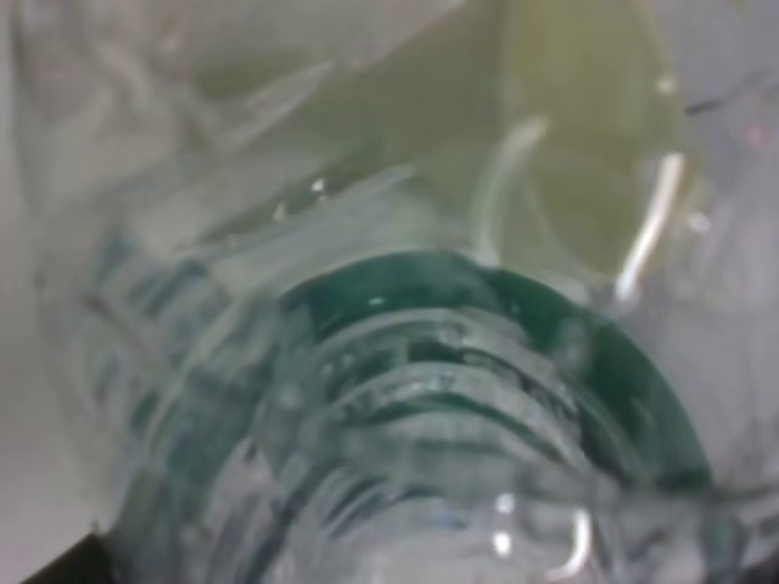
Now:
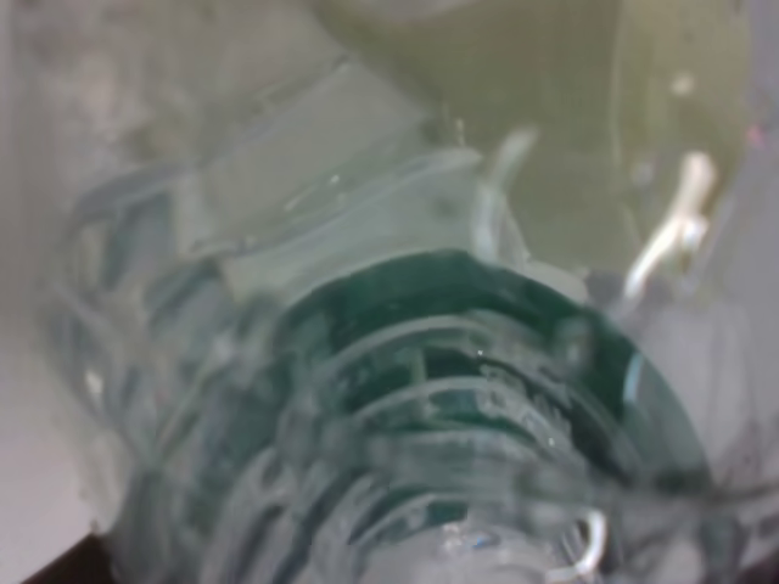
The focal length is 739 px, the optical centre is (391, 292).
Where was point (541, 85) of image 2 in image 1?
[478, 105]
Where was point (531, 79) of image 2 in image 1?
[467, 102]
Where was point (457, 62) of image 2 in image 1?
[390, 102]
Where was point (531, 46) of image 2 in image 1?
[460, 71]
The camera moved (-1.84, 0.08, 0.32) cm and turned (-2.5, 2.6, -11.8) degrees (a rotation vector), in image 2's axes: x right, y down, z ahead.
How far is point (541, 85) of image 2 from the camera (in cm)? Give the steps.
In image 1: (478, 105)
Lens distortion: small
With the camera's turn undone = (478, 105) rotated by (2.5, -2.6, 11.8) degrees = (485, 90)
Parallax in x = 485 - 541 = -56 px
Pixels from centre = 485 - 391 = 94 px
Depth = (focal length × move right - pixels from centre × move ahead) / parallax = (739 × (-1.84) - 94 × 0.32) / (-56) = (-1359.76 - 30.08) / (-56) = -1389.84 / (-56) = 24.8 cm
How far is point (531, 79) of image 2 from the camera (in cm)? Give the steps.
In image 1: (467, 102)
Lens distortion: small
With the camera's turn undone = (467, 102) rotated by (2.5, -2.6, 11.8) degrees = (475, 85)
Parallax in x = 475 - 531 = -56 px
Pixels from centre = 475 - 391 = 84 px
Depth = (focal length × move right - pixels from centre × move ahead) / parallax = (739 × (-1.84) - 84 × 0.32) / (-56) = (-1359.76 - 26.88) / (-56) = -1386.64 / (-56) = 24.8 cm
